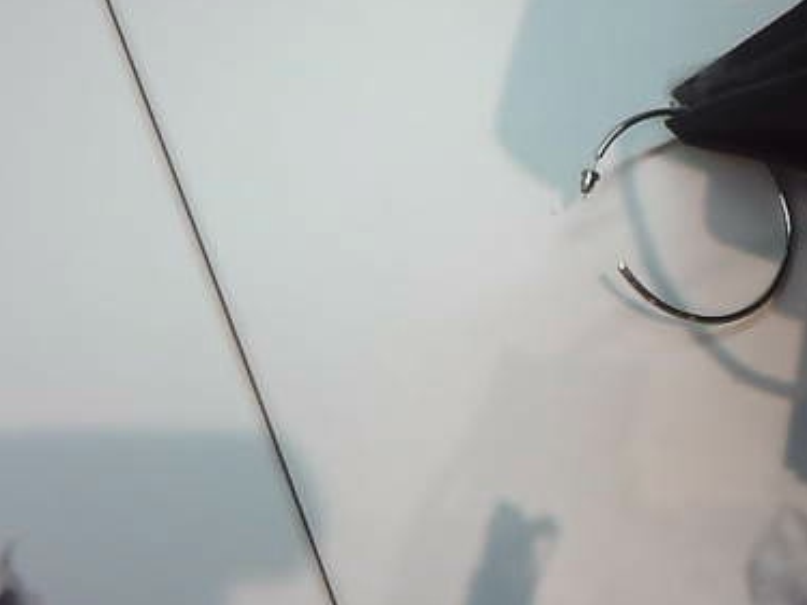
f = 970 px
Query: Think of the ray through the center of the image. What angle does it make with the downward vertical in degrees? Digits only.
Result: 15
